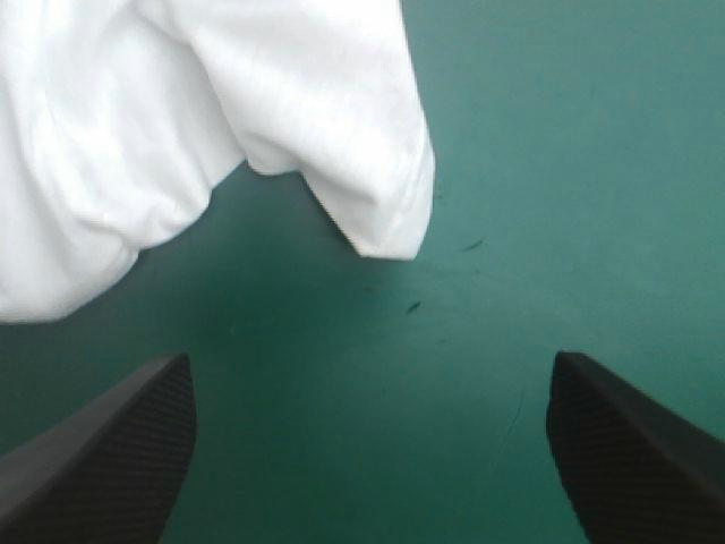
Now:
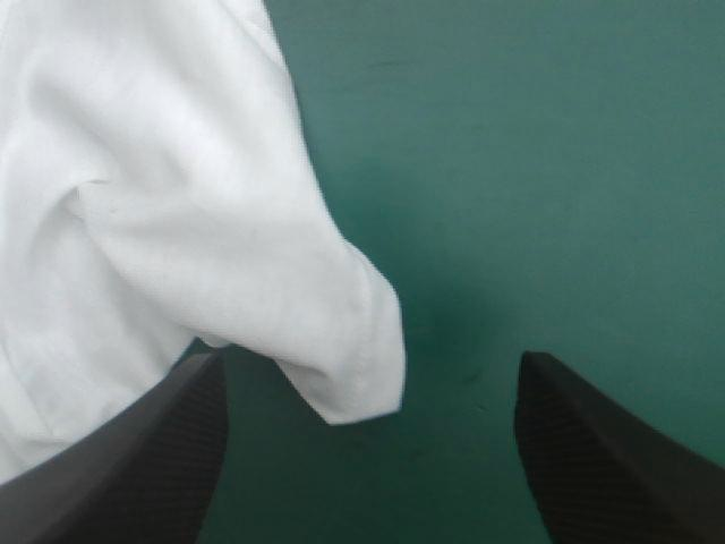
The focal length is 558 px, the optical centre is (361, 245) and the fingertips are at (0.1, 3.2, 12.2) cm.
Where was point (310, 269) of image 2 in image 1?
[383, 101]
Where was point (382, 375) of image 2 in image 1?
[413, 218]
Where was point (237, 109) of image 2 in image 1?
out of view
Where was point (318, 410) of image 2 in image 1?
[355, 239]
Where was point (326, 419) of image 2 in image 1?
[359, 250]
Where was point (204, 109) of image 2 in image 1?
out of view
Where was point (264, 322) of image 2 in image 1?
[333, 141]
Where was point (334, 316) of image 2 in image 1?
[393, 151]
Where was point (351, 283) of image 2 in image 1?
[412, 125]
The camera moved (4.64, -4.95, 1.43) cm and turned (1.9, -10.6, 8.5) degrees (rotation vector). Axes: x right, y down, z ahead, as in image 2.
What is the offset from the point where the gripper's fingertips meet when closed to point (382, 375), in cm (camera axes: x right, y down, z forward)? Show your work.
In image 1: (413, 218)
Lens distortion: small
With the camera's turn undone = (413, 218) rotated by (-1.9, 10.6, -8.5) degrees = (516, 220)
Shift in y = 220 - 375 = -155 px
Pixels from centre = 220 - 245 = -25 px
Depth = (focal length * move down - pixels from centre * move ahead) / shift = (558 * (-4.95) - (-25) * 1.43) / (-155) = (-2762.1 - (-35.75)) / (-155) = -2726.35 / (-155) = 17.6 cm
Right of the camera = (x - centre x) * depth / focal length = (382 - 361) * 17.6 / 558 = 0.7 cm
Down from the camera = (y - centre y) * depth / focal length = (375 - 245) * 17.6 / 558 = 4.1 cm
From the fingertips = (right, down, depth) - fingertips = (0.7, 4.1, 17.6) - (0.1, 3.2, 12.2) = (0.6, 0.9, 5.4) cm
Between the fingers? no
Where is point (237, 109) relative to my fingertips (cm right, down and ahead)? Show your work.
In image 1: out of view, so can't triangulate
Estimated depth ~ 17.3 cm
Right of the camera = (x - centre x) * depth / focal length = (237 - 361) * 17.3 / 558 = -3.8 cm
Down from the camera = (y - centre y) * depth / focal length = (109 - 245) * 17.3 / 558 = -4.2 cm
From the fingertips = (right, down, depth) - fingertips = (-3.8, -4.2, 17.3) - (0.1, 3.2, 12.2) = (-3.9, -7.4, 5.1) cm
Between the fingers? no
